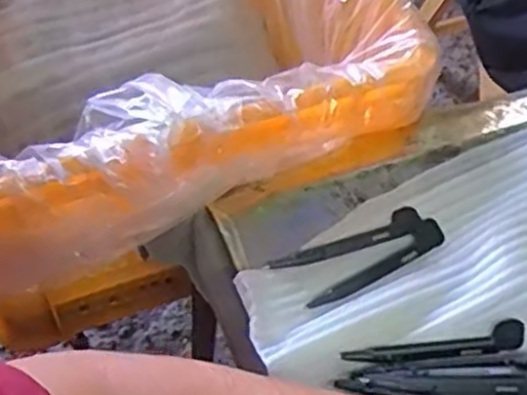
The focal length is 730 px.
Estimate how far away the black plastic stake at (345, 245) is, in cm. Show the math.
Endpoints: (273, 269), (417, 211)
Physical span ~ 9.2 cm
Apparent span = sqrt((417 - 273)**2 + (269 - 211)**2) = 155 px
Depth = focal length * physical span / apparent span = 730 * 9.2 / 155 = 43.3 cm
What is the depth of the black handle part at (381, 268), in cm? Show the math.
Endpoints: (312, 308), (432, 218)
Physical span ~ 8.6 cm
Apparent span = sqrt((432 - 312)**2 + (308 - 218)**2) = 150 px
Depth = focal length * physical span / apparent span = 730 * 8.6 / 150 = 41.9 cm
